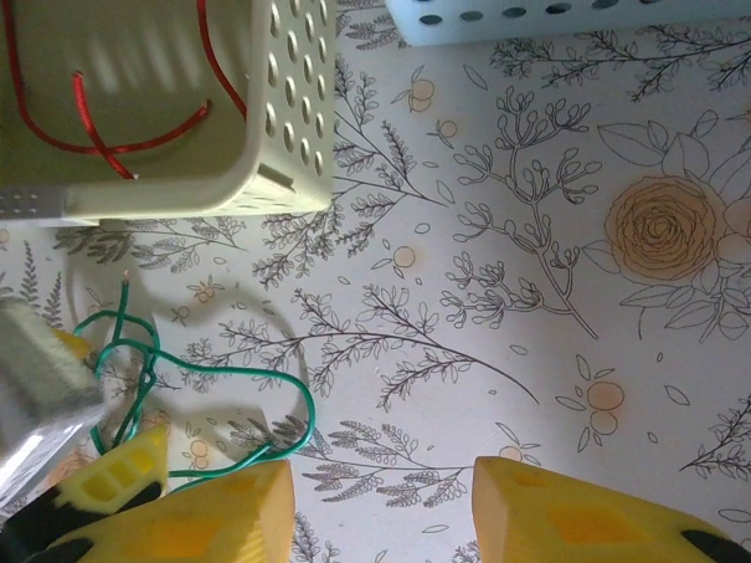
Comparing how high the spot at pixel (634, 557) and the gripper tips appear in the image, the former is lower.
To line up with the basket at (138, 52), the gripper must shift left.
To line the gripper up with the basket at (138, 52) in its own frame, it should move 5 in to the left and 3 in up.
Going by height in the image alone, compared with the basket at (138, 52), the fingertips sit lower.
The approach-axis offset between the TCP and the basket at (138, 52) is 8 in.
